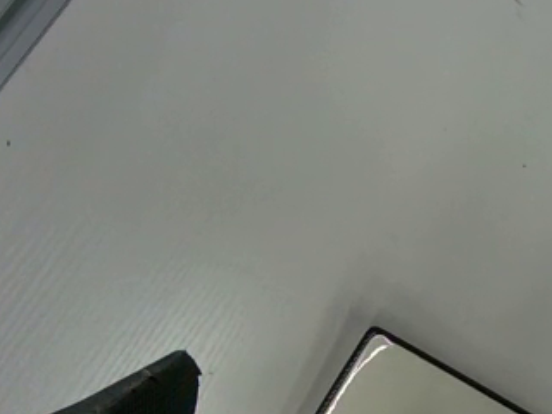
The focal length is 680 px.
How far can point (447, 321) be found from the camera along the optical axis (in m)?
0.348

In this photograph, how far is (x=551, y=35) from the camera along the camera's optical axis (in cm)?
38.4

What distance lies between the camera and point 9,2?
1.251ft

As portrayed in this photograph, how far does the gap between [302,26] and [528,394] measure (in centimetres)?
23.3

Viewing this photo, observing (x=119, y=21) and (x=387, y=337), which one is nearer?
(x=387, y=337)

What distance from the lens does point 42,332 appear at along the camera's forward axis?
34.4 cm

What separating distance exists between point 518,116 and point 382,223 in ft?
0.332

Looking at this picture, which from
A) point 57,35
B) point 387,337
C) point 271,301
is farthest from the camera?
point 57,35

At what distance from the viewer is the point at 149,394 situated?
123 mm

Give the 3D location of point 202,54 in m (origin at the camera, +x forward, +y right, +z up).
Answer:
(0.376, -0.037, 0.079)

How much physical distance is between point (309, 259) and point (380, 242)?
0.039 meters

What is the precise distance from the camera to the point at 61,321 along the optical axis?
0.346 metres

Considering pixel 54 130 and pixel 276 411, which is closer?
pixel 276 411

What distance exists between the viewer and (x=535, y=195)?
364mm

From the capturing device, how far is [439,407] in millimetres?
326

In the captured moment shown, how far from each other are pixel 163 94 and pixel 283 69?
0.209 feet

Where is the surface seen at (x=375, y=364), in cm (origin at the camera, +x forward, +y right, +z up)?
(32.8, 4.9, -7.8)

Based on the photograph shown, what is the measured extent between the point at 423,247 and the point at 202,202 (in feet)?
0.384

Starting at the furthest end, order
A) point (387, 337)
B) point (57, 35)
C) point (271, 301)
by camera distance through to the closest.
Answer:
1. point (57, 35)
2. point (271, 301)
3. point (387, 337)

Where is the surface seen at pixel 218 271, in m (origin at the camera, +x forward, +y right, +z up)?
(0.352, -0.028, -0.033)

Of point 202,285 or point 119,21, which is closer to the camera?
point 202,285

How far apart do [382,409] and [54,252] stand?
0.585ft

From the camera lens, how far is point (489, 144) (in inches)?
14.54
